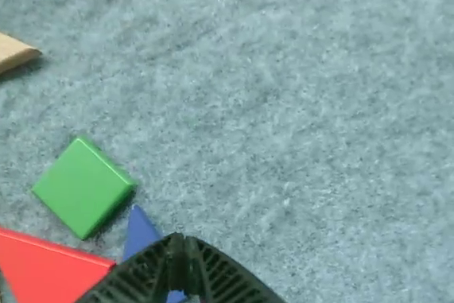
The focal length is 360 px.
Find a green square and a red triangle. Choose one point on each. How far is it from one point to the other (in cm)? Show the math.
Green square: pixel (82, 186), depth ≈ 16.4 cm
Red triangle: pixel (43, 272), depth ≈ 16.5 cm
Offset across the image ≈ 4.3 cm
Depth offset = 16.5 - 16.4 = 0.1 cm
Distance = √(offset across the image² + depth offset²) = √(4.3² + 0.1²) = 4.3 cm
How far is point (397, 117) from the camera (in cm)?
15.9
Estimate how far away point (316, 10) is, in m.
0.167
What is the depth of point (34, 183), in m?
0.178
